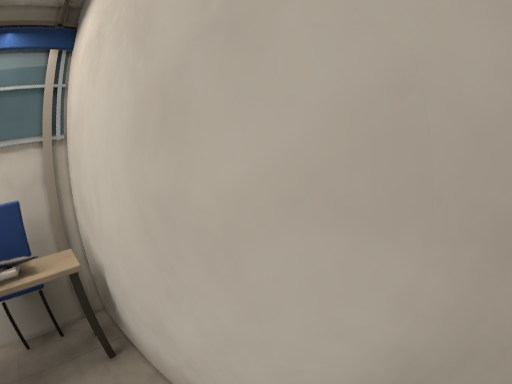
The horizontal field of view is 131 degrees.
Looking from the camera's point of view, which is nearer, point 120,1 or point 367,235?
point 367,235

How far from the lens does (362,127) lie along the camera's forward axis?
0.678ft

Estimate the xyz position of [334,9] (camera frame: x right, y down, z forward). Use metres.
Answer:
(0.091, -0.212, 0.189)

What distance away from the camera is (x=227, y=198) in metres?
0.334

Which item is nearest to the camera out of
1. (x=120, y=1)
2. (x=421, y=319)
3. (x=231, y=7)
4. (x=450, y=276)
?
(x=450, y=276)

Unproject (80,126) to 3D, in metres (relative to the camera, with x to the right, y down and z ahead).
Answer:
(-0.949, -0.354, 0.918)

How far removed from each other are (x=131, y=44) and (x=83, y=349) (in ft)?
6.059

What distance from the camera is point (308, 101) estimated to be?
0.772ft

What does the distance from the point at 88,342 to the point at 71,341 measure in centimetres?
17.1

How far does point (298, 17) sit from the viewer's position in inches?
8.51

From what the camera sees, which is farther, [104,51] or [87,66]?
[87,66]

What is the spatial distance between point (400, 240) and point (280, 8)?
0.318m

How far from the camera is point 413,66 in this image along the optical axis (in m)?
0.160

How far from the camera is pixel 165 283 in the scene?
52.7cm

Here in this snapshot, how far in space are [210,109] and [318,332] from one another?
37.4 centimetres

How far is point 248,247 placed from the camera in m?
0.326

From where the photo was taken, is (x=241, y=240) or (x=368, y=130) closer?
(x=368, y=130)

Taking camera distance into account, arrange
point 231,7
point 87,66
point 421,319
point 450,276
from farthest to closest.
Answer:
point 87,66
point 231,7
point 421,319
point 450,276

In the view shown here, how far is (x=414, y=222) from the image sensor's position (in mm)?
189

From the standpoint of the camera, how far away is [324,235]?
25.3 cm

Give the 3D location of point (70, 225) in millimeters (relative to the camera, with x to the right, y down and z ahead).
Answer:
(-1485, 268, 1353)

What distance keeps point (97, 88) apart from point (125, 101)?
366 mm

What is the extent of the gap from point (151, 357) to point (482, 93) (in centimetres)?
154.6
